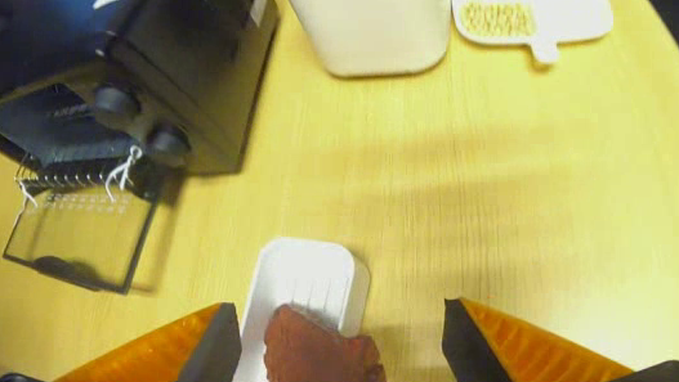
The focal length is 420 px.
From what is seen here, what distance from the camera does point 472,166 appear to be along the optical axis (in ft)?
1.031

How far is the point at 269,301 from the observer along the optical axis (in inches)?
11.37

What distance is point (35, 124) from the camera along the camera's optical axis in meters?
0.454

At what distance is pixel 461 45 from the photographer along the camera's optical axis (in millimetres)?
364

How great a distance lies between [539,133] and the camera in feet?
0.997

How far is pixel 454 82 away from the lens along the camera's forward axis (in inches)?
13.78

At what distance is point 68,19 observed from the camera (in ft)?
0.876

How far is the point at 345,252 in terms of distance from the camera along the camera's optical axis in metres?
0.266

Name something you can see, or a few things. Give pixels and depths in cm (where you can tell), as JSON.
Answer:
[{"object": "white tray", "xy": [302, 292], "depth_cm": 29.3}, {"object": "toaster oven", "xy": [130, 52], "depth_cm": 24.1}, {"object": "food", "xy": [322, 360]}, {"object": "table", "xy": [528, 201], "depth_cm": 28.7}]

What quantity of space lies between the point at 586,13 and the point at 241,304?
433 mm

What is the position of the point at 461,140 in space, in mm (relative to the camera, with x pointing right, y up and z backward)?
(98, 45, -326)

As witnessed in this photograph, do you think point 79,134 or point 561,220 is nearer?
point 561,220

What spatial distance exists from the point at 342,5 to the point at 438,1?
0.281ft

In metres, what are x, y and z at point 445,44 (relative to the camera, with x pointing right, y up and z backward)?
(0.095, 0.147, -0.344)

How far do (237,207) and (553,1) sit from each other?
1.235 feet

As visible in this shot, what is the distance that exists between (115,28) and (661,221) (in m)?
0.410

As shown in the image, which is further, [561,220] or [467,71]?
[467,71]
